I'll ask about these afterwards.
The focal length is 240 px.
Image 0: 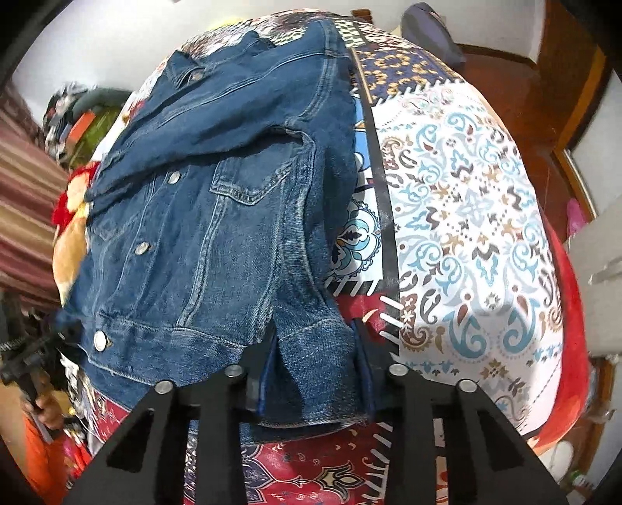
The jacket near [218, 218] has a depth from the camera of 193 mm.
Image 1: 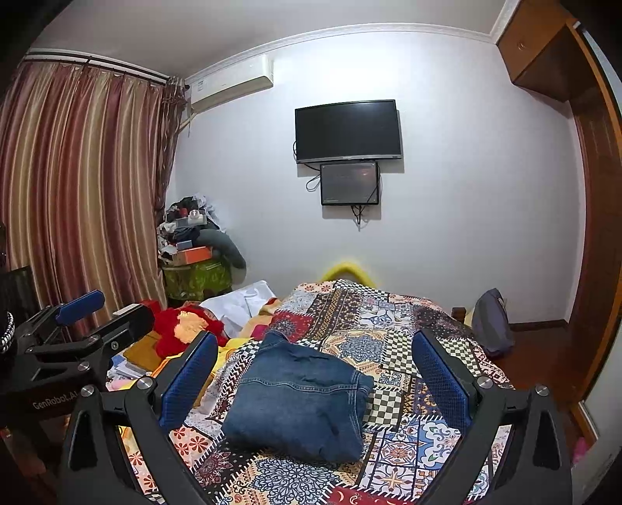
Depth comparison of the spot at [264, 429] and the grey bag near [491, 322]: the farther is the grey bag near [491, 322].
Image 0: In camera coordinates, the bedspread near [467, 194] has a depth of 115 mm.
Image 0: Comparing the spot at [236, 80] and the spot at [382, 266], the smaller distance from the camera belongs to the spot at [382, 266].
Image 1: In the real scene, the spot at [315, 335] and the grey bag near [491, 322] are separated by 1325 mm, point to point.
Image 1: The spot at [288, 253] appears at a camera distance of 1881 mm.
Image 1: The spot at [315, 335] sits 732 mm from the camera.
